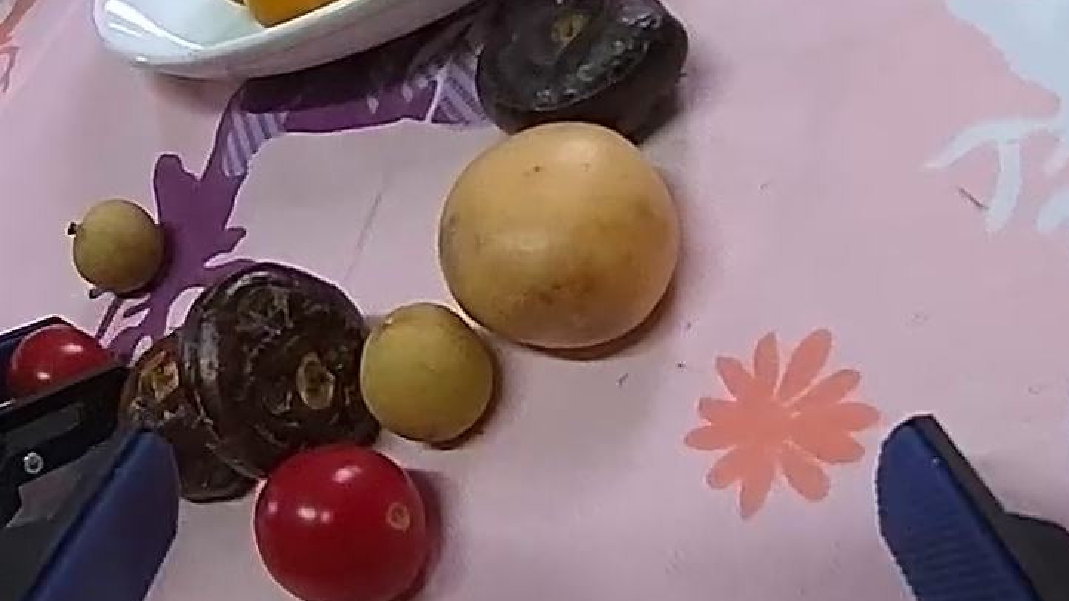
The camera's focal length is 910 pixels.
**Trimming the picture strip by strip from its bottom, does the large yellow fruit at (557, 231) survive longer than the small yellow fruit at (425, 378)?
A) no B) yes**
B

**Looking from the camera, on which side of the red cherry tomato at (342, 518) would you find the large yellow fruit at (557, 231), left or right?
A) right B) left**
A

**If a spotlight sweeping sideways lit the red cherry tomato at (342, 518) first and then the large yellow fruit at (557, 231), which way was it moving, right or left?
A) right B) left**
A

